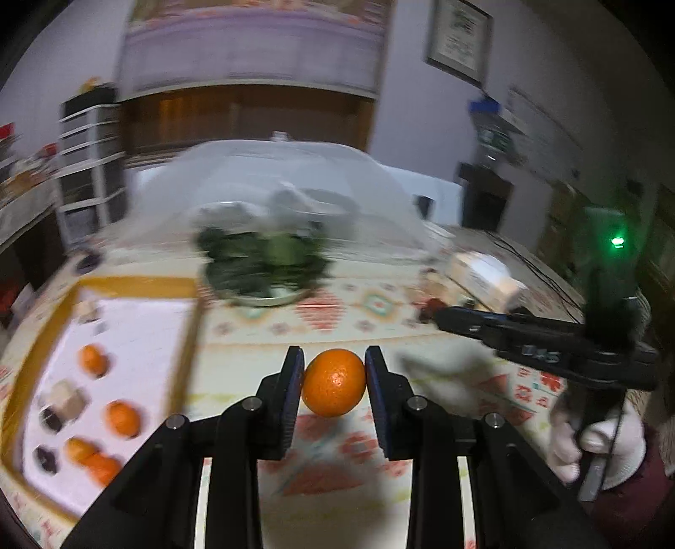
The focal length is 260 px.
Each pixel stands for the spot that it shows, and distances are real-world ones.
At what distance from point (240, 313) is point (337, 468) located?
0.227 metres

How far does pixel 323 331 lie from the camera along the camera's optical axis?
1.070 ft

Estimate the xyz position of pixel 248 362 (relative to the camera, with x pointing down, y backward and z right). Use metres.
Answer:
(0.084, -0.266, -0.095)

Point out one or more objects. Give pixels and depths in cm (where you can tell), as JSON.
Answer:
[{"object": "mesh cover", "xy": [274, 178]}, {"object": "mandarin", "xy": [333, 382], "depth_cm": 11.1}, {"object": "yellow-rimmed tray", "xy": [126, 285], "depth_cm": 28.4}, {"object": "patterned tablecloth", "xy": [236, 373], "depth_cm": 25.2}]

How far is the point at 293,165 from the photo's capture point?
51.1cm

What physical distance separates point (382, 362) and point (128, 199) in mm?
1735

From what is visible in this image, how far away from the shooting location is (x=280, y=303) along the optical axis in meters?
0.349

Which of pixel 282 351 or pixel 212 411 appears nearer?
pixel 212 411

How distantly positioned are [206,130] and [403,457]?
1.662 metres

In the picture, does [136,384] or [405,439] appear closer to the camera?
[405,439]

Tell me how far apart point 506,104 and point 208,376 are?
218.9cm

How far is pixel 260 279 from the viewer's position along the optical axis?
1.087 ft

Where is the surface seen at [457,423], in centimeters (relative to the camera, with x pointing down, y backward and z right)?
(4.4, -6.8, 3.9)

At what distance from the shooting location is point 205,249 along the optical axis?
347mm

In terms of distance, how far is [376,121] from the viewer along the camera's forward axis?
1.255m

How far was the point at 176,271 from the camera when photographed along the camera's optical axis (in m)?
0.379

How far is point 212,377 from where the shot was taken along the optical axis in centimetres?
24.1

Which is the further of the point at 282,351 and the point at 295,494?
the point at 282,351
